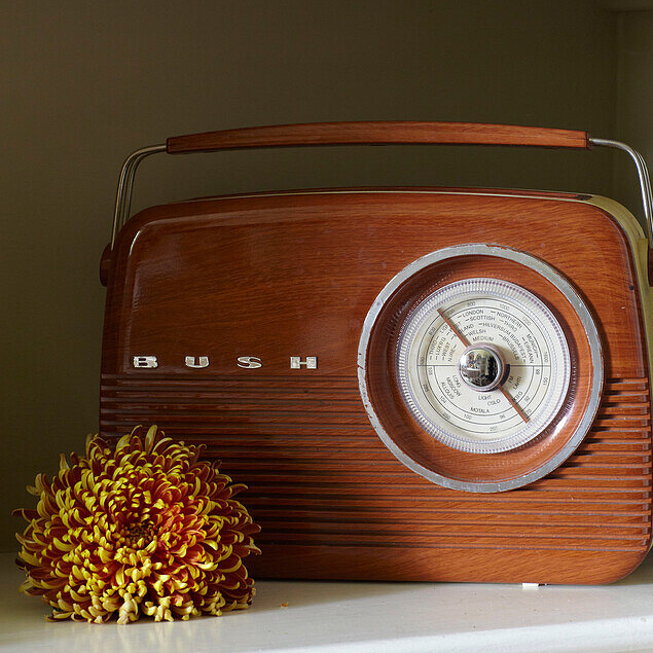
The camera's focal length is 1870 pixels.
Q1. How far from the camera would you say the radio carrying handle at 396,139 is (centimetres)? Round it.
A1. About 111 centimetres.

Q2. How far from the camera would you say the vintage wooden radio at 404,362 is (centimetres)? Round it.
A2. About 108 centimetres.

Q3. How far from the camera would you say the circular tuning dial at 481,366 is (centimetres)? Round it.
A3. About 107 centimetres.

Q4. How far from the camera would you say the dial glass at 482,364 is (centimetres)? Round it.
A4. About 107 centimetres.

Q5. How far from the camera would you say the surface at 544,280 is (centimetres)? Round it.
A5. About 107 centimetres.

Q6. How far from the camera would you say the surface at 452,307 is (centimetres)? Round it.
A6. About 108 centimetres.

